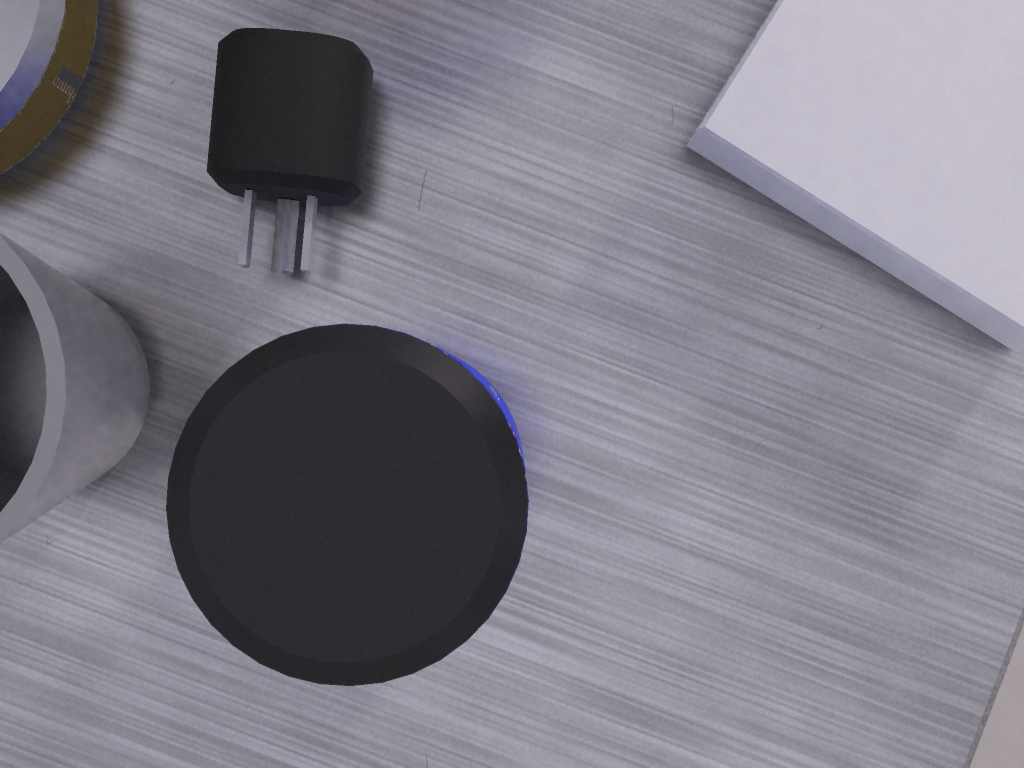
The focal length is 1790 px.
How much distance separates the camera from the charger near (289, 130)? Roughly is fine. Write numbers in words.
thirty-five centimetres
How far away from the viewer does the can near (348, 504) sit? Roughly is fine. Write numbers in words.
twenty-six centimetres
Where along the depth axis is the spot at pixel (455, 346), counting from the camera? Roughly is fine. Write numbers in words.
thirty-nine centimetres
